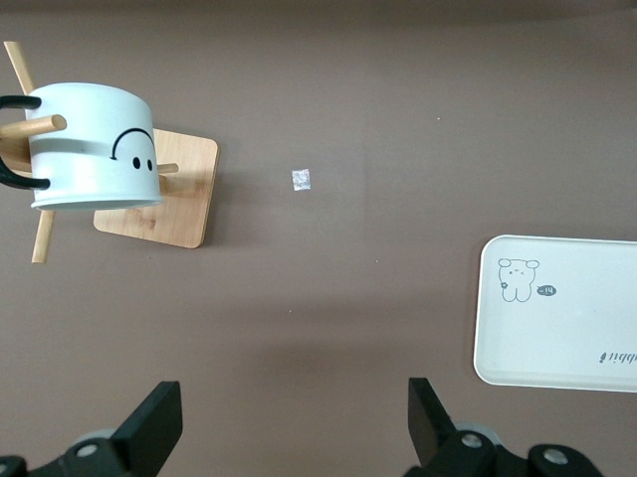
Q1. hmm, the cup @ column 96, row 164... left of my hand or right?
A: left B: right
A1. A: left

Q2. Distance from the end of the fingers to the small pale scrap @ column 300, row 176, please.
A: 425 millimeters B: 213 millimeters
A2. A: 425 millimeters

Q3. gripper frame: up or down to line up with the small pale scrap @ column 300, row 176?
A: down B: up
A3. B: up

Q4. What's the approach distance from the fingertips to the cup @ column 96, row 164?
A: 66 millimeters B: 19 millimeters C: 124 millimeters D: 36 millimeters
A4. C: 124 millimeters

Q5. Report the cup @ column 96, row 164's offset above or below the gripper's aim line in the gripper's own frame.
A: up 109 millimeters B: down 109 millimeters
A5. A: up 109 millimeters

